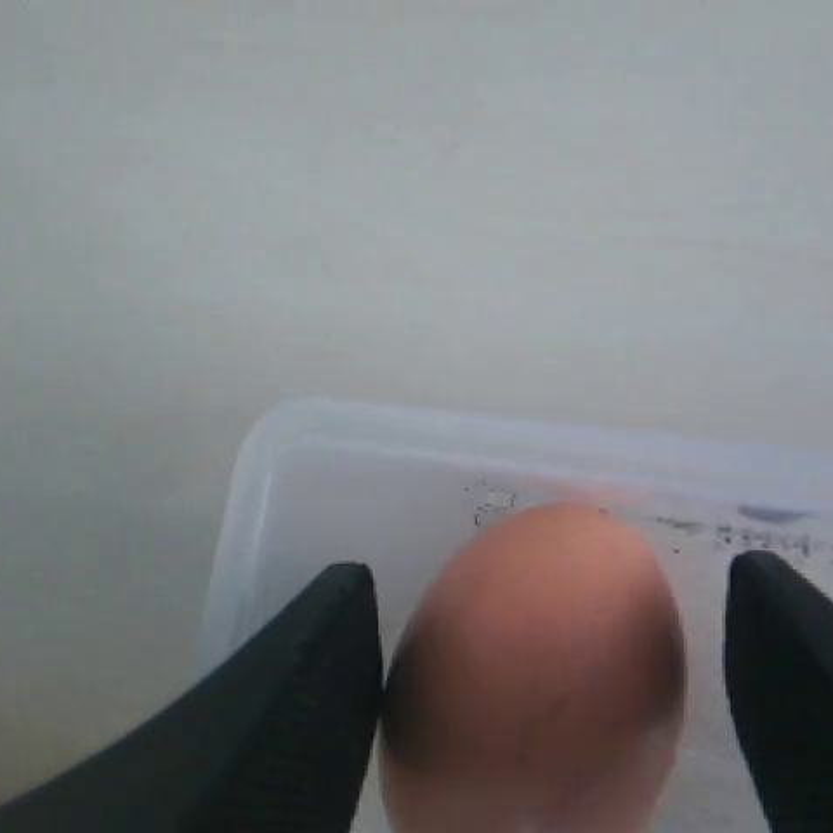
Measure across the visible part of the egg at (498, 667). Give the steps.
Physical size ≈ 3.8 cm
Endpoints: (393, 667), (686, 667)
Apparent size = 686 - 393 = 293 px
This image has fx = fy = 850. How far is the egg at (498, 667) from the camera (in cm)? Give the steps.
Distance = focal length * physical size / apparent size = 850 * 3.8 / 293 = 11.0 cm
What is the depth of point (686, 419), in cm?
15.7
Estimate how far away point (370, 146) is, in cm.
19.3
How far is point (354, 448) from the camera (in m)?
0.18
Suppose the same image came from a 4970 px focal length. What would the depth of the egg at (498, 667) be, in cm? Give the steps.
Distance = focal length * physical size / apparent size = 4970 * 3.8 / 293 = 64.5 cm
